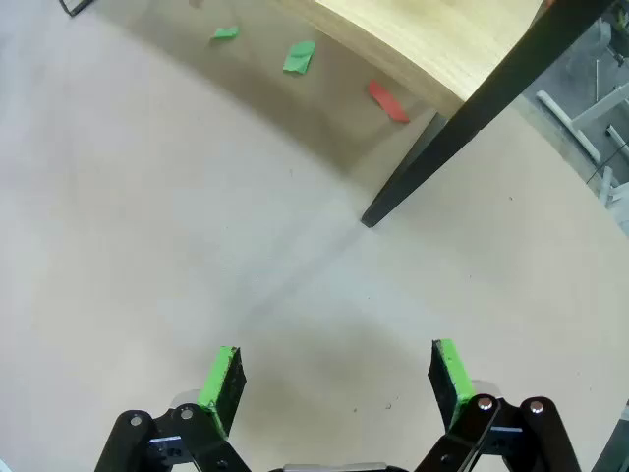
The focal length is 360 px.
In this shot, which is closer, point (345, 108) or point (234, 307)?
point (234, 307)

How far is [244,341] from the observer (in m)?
0.247

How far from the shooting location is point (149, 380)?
0.233 meters

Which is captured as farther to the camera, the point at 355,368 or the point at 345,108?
the point at 345,108

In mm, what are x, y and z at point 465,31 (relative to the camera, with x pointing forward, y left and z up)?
(118, -63, 88)

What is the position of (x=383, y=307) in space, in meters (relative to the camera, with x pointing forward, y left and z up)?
(0.261, -0.053, -0.047)

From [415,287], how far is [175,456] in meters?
0.220

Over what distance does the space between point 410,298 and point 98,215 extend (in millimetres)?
256

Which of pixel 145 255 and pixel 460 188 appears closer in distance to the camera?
pixel 145 255

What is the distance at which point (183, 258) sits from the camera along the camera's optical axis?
0.251 metres

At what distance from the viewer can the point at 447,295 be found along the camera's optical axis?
26.8cm

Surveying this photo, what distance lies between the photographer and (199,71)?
0.909 feet

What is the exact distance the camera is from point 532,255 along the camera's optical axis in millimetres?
282

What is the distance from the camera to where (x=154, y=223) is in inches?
9.95

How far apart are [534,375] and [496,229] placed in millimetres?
140

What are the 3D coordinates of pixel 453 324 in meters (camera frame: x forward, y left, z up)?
(0.265, -0.113, -0.063)

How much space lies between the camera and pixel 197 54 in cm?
28.0

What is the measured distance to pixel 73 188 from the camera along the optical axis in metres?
0.249

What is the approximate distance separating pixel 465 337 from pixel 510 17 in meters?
0.233

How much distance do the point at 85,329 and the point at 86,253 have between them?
0.200ft

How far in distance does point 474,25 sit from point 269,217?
19.0cm
